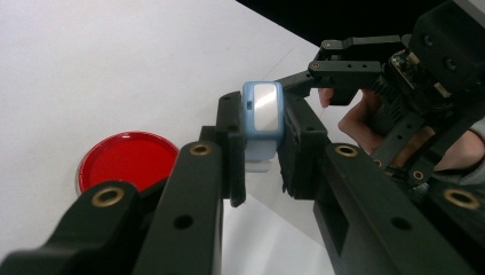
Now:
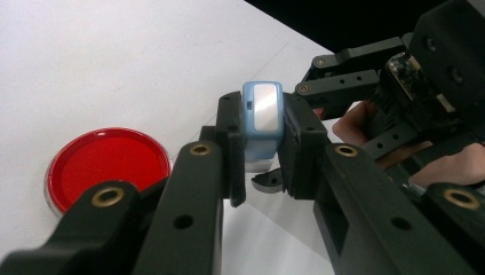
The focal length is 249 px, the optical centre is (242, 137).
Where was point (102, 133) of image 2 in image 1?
[125, 136]
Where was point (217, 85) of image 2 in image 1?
[227, 90]
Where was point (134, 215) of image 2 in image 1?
on the gripper
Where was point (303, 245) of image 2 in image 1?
[311, 240]
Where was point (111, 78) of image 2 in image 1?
[129, 85]
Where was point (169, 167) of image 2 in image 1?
hidden
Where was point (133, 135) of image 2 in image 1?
[152, 138]
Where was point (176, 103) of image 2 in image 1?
[189, 108]
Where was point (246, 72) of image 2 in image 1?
[253, 78]
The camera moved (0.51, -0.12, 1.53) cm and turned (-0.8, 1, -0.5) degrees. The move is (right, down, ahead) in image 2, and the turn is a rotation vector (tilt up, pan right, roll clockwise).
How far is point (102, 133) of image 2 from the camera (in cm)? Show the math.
Same point in image 1: (125, 136)
Lens distortion: small
Corrected for the turn = (125, 136) rotated by (0.8, -1, 0.5) degrees = (120, 131)
Shift in x = 120 − 102 = 18 px
Pixels from centre = 120 − 242 = -122 px
Depth = (focal length × move right − pixels from centre × move ahead) / shift = (249 × 0.51 − (-122) × 1.53) / 18 = (126.99 − (-186.66)) / 18 = 313.65 / 18 = 17.4 cm
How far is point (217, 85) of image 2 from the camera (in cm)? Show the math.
Same point in image 1: (227, 90)
Lens distortion: small
Corrected for the turn = (227, 90) rotated by (0.8, -1, 0.5) degrees = (223, 86)
Shift in x = 223 − 217 = 6 px, too small to triangulate
Estimated depth ≈ 28.6 cm
